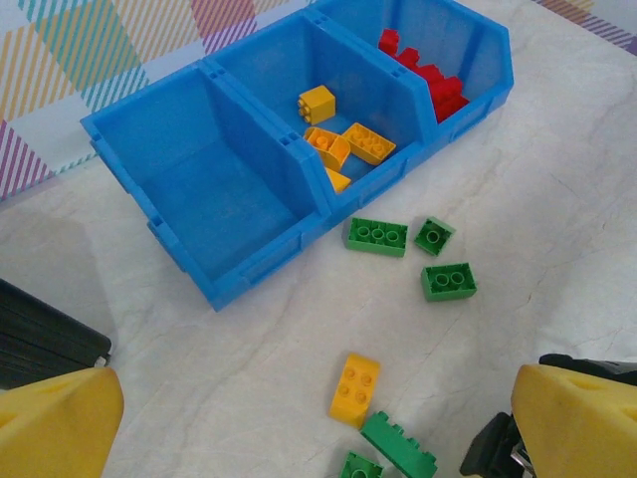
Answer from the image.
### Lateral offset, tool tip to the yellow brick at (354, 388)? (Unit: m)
right by 0.038 m

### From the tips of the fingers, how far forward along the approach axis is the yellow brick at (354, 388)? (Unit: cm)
about 19.0 cm

